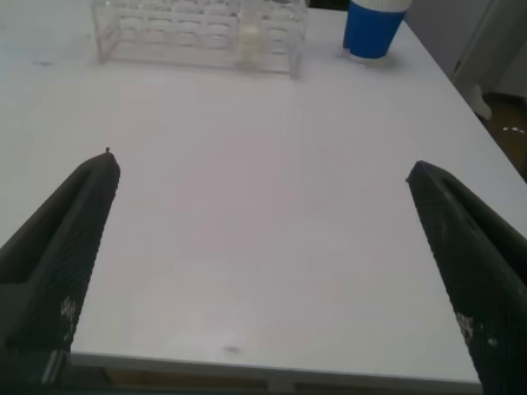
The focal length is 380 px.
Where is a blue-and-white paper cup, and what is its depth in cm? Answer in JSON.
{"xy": [380, 6], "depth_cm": 44.1}
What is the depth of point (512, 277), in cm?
7.4
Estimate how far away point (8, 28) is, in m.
0.505
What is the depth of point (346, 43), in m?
0.500
